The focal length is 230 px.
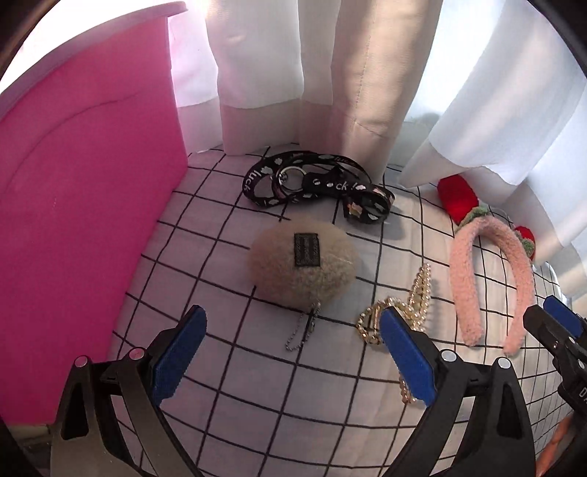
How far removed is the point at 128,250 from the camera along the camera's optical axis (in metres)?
0.150

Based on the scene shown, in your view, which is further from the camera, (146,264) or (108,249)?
(146,264)

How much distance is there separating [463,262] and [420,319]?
0.284 feet

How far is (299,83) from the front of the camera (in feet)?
0.587

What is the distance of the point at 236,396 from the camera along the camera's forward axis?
127 millimetres

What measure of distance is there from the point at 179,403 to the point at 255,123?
0.261 m

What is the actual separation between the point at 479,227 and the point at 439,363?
0.199m

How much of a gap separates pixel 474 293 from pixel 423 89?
19.9 centimetres

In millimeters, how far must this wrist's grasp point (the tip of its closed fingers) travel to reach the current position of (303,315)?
33

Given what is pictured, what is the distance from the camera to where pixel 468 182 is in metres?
0.208

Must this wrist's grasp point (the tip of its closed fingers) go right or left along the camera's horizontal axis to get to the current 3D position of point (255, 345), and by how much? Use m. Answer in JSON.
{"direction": "left", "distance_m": 0.027}

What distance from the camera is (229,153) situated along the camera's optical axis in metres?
0.236

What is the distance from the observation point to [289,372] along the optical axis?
138 mm

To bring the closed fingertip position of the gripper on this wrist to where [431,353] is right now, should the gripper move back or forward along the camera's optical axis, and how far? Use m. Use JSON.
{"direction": "back", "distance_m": 0.063}

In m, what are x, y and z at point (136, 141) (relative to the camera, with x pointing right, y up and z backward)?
(-0.117, 0.077, -0.124)

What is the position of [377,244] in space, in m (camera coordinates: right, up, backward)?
(0.075, 0.000, -0.191)

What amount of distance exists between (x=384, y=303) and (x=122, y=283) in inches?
8.16

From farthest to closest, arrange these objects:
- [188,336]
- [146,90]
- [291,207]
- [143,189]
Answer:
1. [291,207]
2. [143,189]
3. [146,90]
4. [188,336]

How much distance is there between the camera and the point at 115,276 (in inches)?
5.31

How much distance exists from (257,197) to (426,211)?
7.09 inches

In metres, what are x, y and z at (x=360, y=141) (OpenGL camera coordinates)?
(0.060, 0.093, -0.181)

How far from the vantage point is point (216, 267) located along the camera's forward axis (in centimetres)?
17.3

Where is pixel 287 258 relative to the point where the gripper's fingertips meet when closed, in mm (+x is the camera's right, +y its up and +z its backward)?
(-3, 26, -6)

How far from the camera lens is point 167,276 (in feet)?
0.543

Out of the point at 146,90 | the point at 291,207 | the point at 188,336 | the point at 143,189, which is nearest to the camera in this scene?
the point at 188,336

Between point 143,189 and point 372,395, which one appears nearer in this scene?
point 372,395

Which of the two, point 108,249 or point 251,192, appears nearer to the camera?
point 108,249
